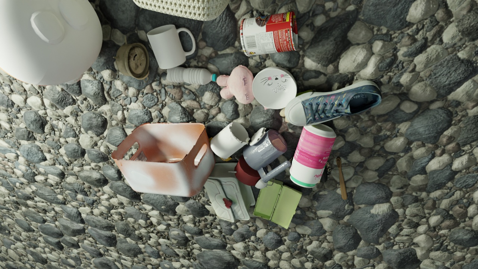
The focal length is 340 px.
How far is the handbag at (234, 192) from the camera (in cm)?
113.5
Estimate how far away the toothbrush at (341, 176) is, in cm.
103.4
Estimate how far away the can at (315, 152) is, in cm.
93.4
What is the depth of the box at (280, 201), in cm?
115.2
